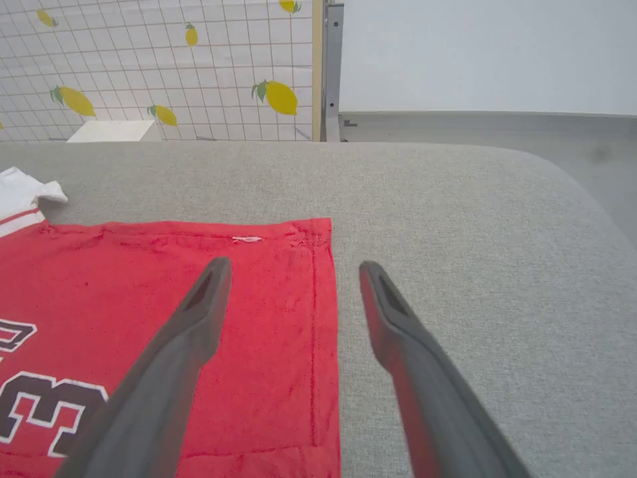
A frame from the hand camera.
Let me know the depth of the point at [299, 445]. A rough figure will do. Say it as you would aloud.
One hundred eighty-seven millimetres.

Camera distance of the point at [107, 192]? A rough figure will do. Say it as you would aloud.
Three hundred thirty-three millimetres.

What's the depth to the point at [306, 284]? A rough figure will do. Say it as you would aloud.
Two hundred fifty-nine millimetres.

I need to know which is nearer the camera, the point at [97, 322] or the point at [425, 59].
The point at [97, 322].

